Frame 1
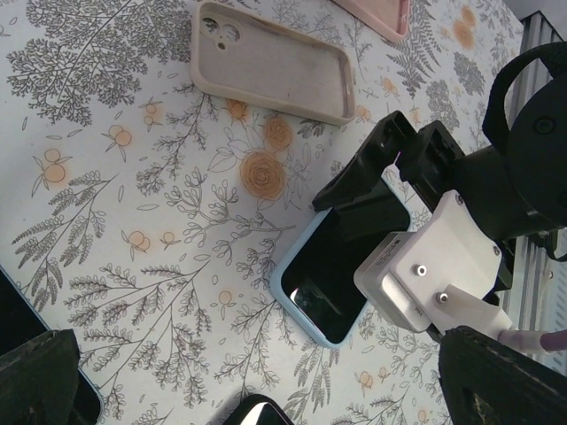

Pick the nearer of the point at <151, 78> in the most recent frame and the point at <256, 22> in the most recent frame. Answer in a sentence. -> The point at <151, 78> in the most recent frame is closer.
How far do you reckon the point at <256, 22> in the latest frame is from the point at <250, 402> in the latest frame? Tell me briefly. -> Straight line: 11.4 in.
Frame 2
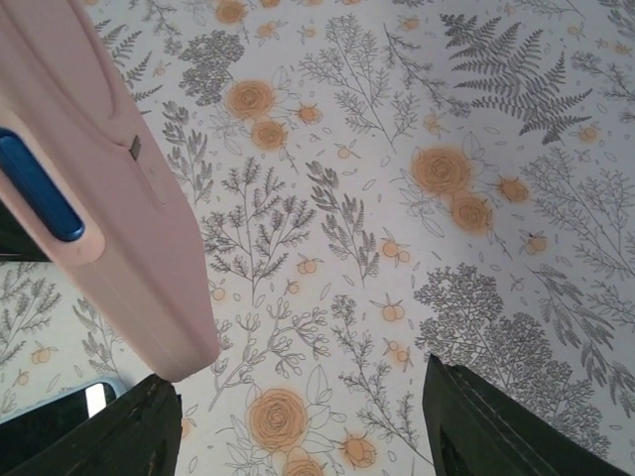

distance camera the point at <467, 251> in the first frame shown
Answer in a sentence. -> The point at <467, 251> in the first frame shown sits about 8.6 in away.
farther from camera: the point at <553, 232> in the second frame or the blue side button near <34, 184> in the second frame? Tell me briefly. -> Probably the point at <553, 232> in the second frame.
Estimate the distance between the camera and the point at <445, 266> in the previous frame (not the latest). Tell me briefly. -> Roughly 8.2 in.
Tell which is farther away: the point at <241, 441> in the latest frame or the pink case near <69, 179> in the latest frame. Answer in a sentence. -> The point at <241, 441> in the latest frame is more distant.
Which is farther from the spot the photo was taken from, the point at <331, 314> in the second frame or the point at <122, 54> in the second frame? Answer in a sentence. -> The point at <122, 54> in the second frame lies farther out.
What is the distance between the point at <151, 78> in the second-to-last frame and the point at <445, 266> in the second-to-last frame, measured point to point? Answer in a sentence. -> My estimate is 8.7 in.
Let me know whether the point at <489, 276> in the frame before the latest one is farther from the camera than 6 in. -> Yes
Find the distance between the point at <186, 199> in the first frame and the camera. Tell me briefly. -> Approximately 10.0 in.
